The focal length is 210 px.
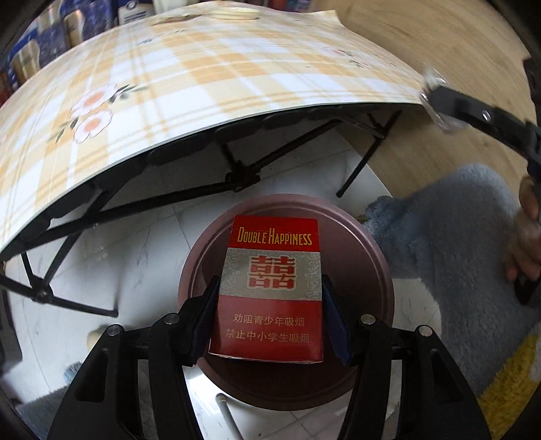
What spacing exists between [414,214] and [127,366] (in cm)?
37.6

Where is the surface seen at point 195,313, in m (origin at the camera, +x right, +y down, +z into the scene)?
(-0.032, 0.038, 0.081)

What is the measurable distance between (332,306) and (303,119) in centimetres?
10.4

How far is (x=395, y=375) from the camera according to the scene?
1.589 feet

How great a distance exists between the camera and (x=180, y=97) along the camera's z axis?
0.089 meters

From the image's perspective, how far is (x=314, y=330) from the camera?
0.089 m

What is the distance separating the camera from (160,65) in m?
0.106

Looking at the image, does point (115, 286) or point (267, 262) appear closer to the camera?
point (267, 262)

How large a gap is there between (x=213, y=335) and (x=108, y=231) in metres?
0.631

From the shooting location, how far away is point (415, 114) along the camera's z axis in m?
0.528

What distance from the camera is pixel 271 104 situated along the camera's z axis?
97mm

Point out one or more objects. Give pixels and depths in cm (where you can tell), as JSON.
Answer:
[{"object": "red Double Happiness cigarette pack", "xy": [271, 291], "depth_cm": 10.2}, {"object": "round pink trash bin", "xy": [379, 271]}, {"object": "blue fleece sleeve", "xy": [450, 230]}]

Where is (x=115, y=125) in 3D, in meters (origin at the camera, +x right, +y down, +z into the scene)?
(-0.078, -0.050, 0.075)

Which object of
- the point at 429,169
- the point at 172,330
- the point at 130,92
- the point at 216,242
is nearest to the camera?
the point at 172,330

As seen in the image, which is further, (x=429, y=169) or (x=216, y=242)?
(x=429, y=169)

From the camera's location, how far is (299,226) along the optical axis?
127 millimetres

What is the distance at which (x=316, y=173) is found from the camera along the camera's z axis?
741mm

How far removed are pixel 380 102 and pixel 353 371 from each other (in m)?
0.213
